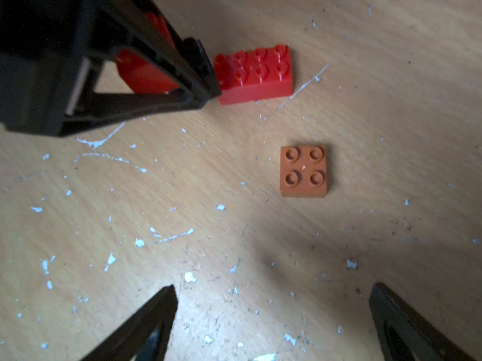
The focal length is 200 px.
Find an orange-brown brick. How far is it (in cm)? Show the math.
Location: (304, 160)
Edges: (303, 146), (303, 197)
Size in pixels = 197 - 146 = 51 px
Actual size: about 3.3 cm
Depth = focal length * actual size / size in pixels = 200 * 3.3 / 51 = 12.9 cm
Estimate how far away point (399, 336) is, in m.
0.079
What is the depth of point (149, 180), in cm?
17.4
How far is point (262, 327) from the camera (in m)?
0.139
